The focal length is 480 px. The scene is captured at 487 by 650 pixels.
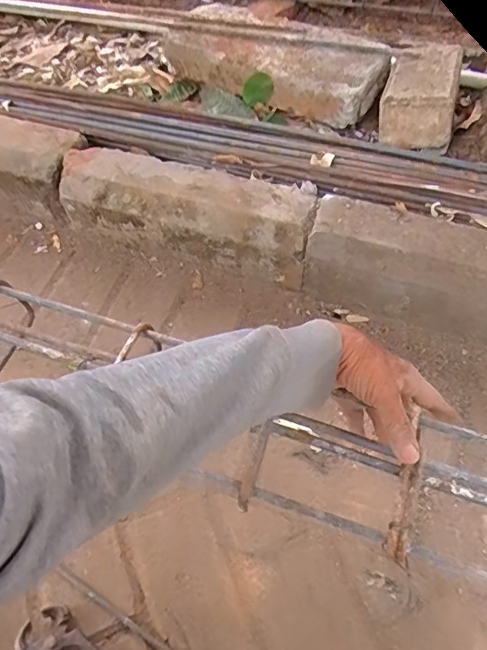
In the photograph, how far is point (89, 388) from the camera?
0.294 m

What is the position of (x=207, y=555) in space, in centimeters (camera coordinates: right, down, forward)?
(-4.1, 26.1, 54.3)

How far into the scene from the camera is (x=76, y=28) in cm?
103.4

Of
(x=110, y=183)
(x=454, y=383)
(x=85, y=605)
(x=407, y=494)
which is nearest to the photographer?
(x=407, y=494)

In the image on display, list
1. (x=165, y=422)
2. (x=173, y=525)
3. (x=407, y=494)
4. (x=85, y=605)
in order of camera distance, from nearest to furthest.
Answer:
(x=165, y=422) → (x=407, y=494) → (x=85, y=605) → (x=173, y=525)

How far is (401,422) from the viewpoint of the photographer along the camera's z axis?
16.56 inches

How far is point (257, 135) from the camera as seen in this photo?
29.21 inches

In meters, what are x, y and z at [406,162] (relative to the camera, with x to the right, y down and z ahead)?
(0.229, -0.228, 0.676)

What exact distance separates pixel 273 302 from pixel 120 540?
38.8cm

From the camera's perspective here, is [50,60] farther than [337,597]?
Yes

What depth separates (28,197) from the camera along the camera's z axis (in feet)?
2.595

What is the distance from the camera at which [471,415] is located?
623 mm

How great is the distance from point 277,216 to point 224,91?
32.0cm

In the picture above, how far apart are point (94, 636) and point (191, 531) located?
0.139m

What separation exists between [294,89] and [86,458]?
703mm

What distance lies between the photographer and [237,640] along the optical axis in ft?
1.624

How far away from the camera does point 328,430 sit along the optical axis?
0.462m

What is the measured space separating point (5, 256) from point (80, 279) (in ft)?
0.456

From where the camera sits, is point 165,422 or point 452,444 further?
point 452,444

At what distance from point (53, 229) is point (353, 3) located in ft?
3.617

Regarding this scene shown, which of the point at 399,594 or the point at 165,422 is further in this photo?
the point at 399,594

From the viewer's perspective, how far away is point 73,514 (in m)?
0.259

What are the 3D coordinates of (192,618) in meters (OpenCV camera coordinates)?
(-0.054, 0.310, 0.508)
